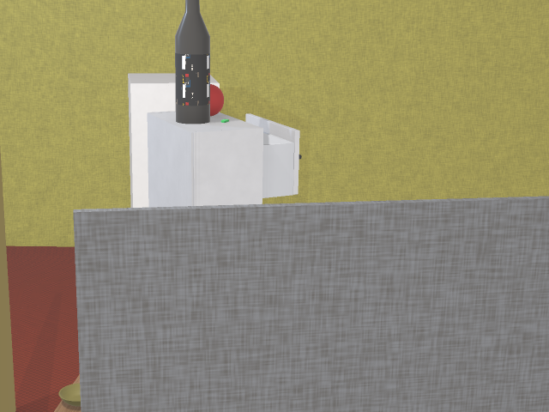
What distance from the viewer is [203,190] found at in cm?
187.9

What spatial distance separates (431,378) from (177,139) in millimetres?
728

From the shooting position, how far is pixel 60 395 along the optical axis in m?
2.05

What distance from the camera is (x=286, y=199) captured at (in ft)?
18.77

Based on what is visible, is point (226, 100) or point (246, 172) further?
point (226, 100)

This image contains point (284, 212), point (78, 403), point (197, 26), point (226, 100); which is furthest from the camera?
point (226, 100)

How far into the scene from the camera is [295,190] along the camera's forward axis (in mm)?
2000

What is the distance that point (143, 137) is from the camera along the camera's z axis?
4740mm

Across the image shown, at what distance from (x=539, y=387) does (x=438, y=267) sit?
365mm

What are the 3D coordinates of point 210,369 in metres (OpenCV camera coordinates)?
(-0.123, 0.314, 1.716)

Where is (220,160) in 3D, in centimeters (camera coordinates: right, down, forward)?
(-11.3, -9.7, 188.0)

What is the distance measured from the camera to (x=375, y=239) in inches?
67.37

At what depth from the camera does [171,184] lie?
198.0cm

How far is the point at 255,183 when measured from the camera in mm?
1931

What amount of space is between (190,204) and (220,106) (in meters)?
0.27

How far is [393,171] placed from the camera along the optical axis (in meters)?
5.69

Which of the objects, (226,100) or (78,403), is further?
(226,100)

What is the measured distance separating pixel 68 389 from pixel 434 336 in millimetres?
875

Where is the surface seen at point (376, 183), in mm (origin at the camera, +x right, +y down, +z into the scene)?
(650, -145, 5709)

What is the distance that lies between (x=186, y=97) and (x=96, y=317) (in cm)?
54.0

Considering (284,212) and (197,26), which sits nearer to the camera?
(284,212)

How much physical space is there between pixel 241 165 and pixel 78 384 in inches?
26.46

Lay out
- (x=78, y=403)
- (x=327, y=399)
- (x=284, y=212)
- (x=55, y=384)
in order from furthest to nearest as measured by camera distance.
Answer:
(x=55, y=384) > (x=78, y=403) > (x=327, y=399) > (x=284, y=212)
